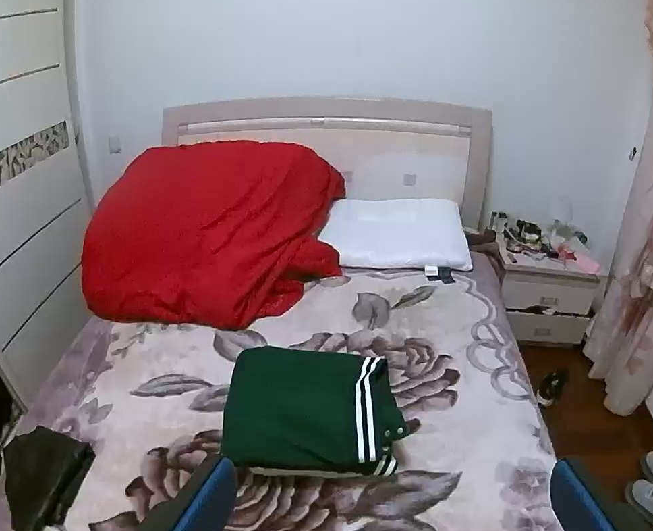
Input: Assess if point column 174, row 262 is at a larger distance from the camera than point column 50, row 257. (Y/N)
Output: N
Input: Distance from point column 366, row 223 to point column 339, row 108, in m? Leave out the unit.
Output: 0.52
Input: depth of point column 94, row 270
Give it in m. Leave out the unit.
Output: 1.41
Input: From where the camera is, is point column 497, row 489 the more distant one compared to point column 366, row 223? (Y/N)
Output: N
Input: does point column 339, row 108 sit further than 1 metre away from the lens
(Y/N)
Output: Y
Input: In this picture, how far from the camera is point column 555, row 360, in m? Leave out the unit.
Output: 1.92
